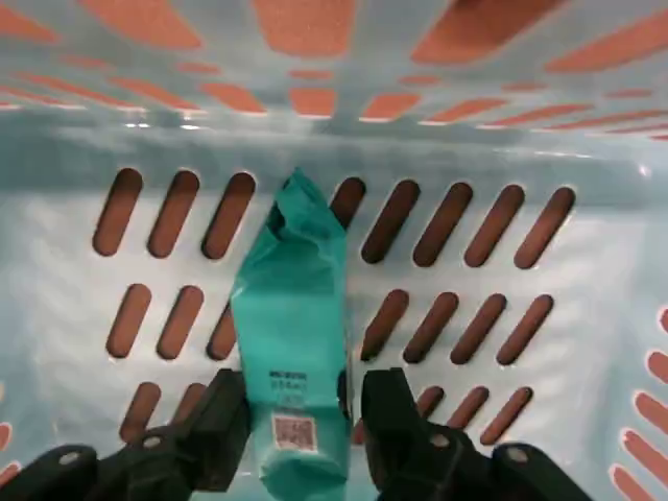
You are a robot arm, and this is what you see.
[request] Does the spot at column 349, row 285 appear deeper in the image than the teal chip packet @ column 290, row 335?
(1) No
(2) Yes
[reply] 2
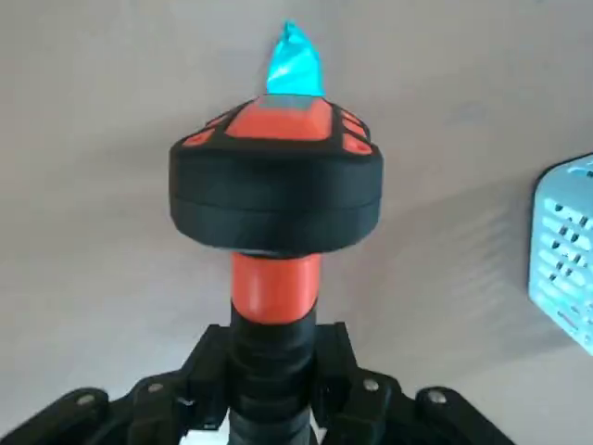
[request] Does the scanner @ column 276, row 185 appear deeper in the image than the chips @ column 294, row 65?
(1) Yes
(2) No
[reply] 2
